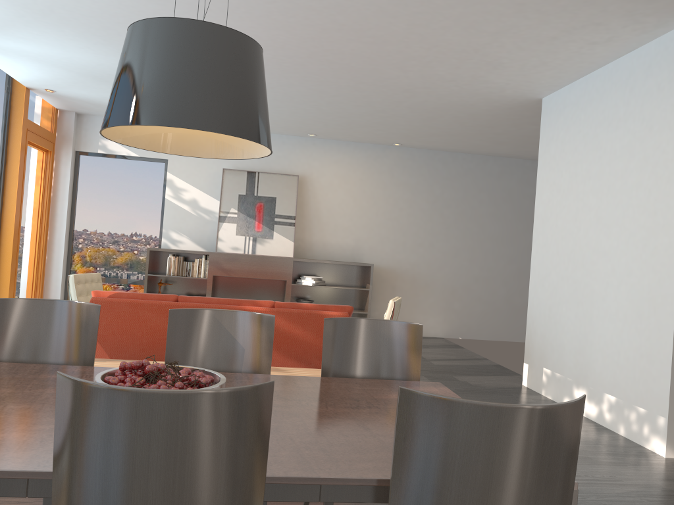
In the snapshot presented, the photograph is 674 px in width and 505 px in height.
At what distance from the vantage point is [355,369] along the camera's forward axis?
280cm

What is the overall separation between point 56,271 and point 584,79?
7.67 meters

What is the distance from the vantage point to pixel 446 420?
1.30 metres

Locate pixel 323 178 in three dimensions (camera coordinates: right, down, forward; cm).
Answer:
(-22, -113, 958)

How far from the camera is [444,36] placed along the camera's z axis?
4.86 meters

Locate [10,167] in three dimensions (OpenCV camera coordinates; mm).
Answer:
(-4240, -1040, 7574)

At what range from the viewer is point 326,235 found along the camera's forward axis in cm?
959

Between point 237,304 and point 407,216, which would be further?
point 407,216

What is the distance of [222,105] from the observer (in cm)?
177

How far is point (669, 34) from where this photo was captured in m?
4.43

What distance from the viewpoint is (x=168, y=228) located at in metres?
9.24

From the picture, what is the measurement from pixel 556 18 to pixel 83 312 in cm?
384

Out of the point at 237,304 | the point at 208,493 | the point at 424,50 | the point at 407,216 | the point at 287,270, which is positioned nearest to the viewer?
the point at 208,493

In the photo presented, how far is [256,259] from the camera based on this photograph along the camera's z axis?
28.7 feet

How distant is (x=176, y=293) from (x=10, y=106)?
11.3 ft

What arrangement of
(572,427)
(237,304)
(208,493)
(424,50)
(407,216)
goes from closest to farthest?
1. (208,493)
2. (572,427)
3. (237,304)
4. (424,50)
5. (407,216)

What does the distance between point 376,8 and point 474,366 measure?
459 centimetres

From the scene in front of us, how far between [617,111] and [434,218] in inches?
194

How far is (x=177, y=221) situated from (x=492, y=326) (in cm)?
552

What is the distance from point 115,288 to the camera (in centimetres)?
921

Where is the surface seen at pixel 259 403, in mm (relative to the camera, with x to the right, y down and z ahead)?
(-173, 346, 1294)

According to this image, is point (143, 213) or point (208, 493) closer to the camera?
point (208, 493)

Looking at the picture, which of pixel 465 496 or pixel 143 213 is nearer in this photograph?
pixel 465 496
